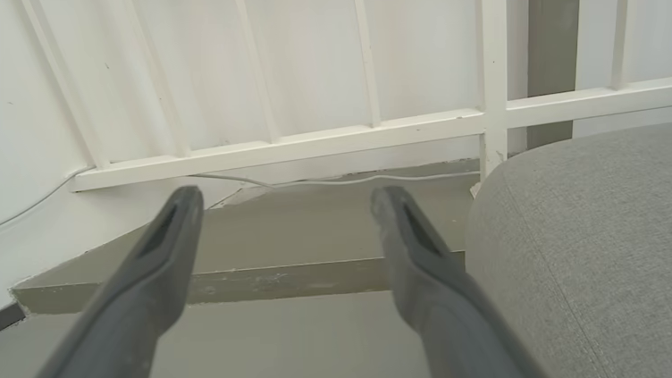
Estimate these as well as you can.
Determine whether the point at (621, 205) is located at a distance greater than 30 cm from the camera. yes
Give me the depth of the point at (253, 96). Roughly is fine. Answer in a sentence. The point at (253, 96) is at a depth of 104 cm.
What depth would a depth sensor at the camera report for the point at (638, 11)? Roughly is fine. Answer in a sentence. From the look of it, the point at (638, 11) is 80 cm from the camera.
